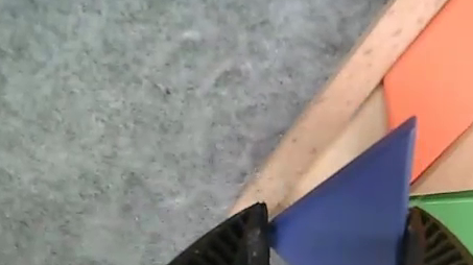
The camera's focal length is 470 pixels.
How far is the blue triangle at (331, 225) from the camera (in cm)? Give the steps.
True size ≈ 3.2 cm
Edges: (275, 218), (403, 236)
Size in pixels = √((403 − 275)² + (236 − 218)²) = 129 px
Depth = focal length × true size / size in pixels = 470 × 3.2 / 129 = 11.7 cm
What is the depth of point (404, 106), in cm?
12.5
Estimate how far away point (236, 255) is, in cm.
10.6
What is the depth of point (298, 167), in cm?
13.7
